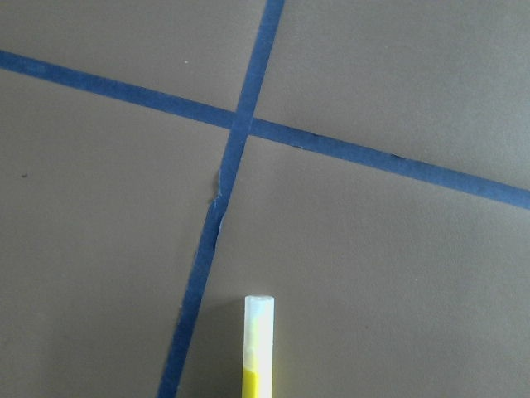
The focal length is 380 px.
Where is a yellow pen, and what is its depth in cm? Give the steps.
Location: (258, 306)
Edges: (244, 346), (272, 347)
Apparent span = √((272 − 244)² + (347 − 346)²) = 28 px
True span ≈ 1.5 cm
Distance = focal length × true span / apparent span = 380 × 1.5 / 28 = 20.4 cm
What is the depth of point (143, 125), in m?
0.216
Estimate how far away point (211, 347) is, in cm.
21.2
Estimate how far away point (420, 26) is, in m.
0.219
